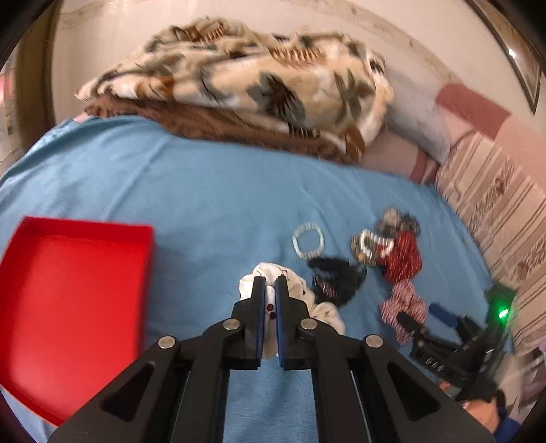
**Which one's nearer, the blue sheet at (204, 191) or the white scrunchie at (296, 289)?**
the white scrunchie

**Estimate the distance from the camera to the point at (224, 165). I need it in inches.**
~15.4 in

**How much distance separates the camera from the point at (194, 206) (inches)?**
~11.6 in

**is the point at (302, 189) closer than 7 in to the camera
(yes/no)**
no

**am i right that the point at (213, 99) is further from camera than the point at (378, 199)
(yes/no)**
no

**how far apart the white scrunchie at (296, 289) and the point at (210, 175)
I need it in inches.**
~11.5 in

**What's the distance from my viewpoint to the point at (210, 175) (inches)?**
~14.0 in

